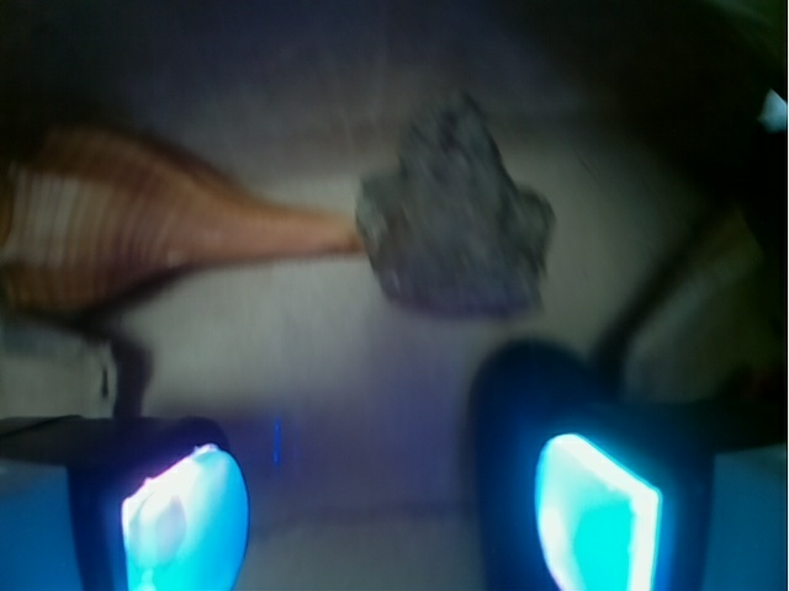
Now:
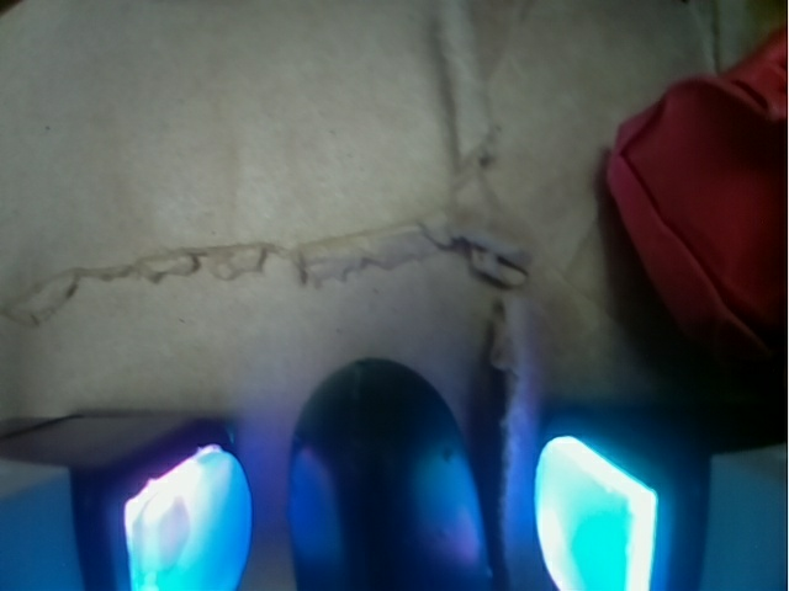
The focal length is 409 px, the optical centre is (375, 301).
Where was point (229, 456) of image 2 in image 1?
on the gripper
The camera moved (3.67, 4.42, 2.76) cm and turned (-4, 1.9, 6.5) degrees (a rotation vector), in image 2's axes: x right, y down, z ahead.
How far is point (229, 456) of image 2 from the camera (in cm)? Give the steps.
In image 1: it moves with the camera, so can't triangulate
Depth by eye ≈ 6.2 cm
